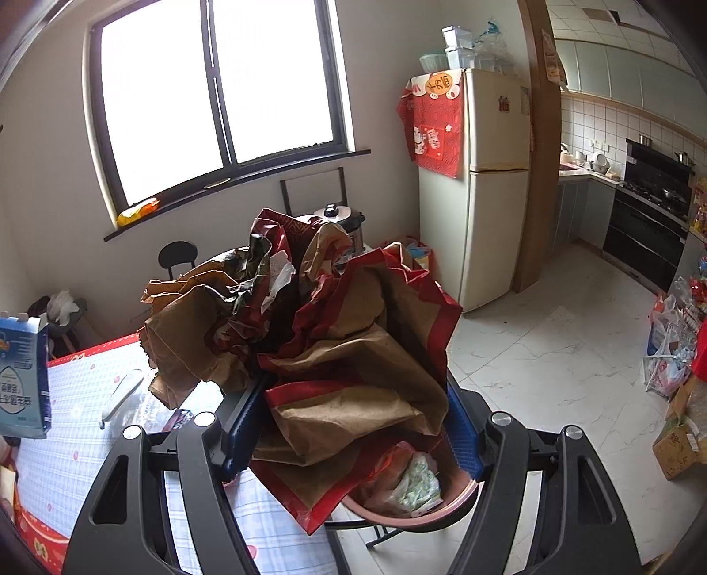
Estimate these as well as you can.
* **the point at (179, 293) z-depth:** 110 millimetres
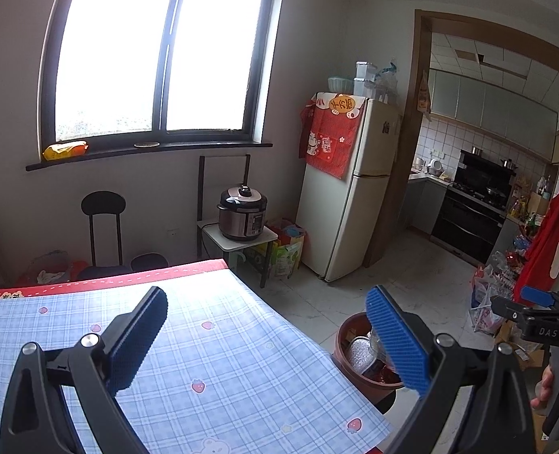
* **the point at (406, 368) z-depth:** 76 millimetres
